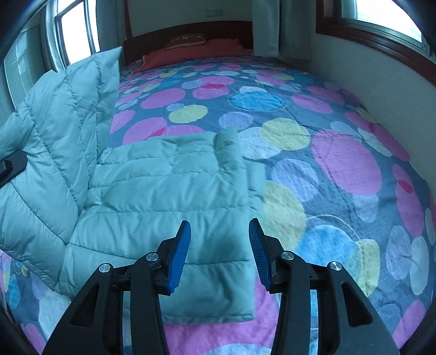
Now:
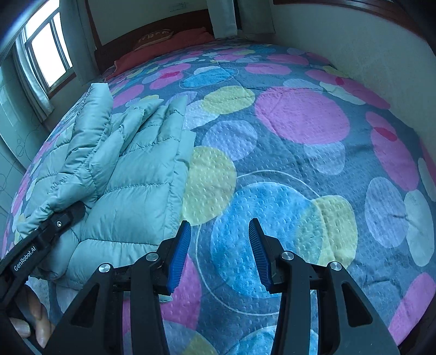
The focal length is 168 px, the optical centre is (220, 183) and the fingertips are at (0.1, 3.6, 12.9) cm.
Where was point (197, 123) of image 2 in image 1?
[262, 154]
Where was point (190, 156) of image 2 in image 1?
[264, 191]
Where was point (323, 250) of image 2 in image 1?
[359, 280]
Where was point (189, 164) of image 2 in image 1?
[263, 199]
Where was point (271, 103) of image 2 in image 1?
[325, 147]
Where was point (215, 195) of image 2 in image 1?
[289, 233]
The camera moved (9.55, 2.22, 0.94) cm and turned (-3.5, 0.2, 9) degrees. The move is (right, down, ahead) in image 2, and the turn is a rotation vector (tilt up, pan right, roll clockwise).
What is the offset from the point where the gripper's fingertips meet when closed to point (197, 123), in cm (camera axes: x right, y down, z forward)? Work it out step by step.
In image 1: (262, 154)
Lens distortion: small
Without the rotation = (262, 154) rotated by (3.5, -0.2, -9) degrees = (256, 137)
Shift in x = 256 - 197 = 59 px
Pixels from centre = 256 - 220 = 36 px
Depth = (focal length · move right - pixels from centre · move ahead) / shift = (168 · 9.55 - 36 · 0.94) / 59 = (1604.4 - 33.84) / 59 = 1570.56 / 59 = 26.6 cm
Right of the camera ≈ -3.9 cm
Down from the camera ≈ -10.1 cm
Offset = (right, down, depth) - fingertips = (-3.9, -10.1, 26.6) - (0.1, 3.6, 12.9) = (-4.0, -13.7, 13.7) cm
Between the fingers? no
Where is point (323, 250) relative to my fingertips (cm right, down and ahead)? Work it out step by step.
In image 1: (359, 280)
Lens distortion: too large to triangulate
Depth by eye ≈ 12.5 cm
Right of the camera ≈ 9.5 cm
Down from the camera ≈ 6.2 cm
Offset = (right, down, depth) - fingertips = (9.5, 6.2, 12.5) - (0.1, 3.6, 12.9) = (9.4, 2.6, -0.4) cm
Between the fingers? no
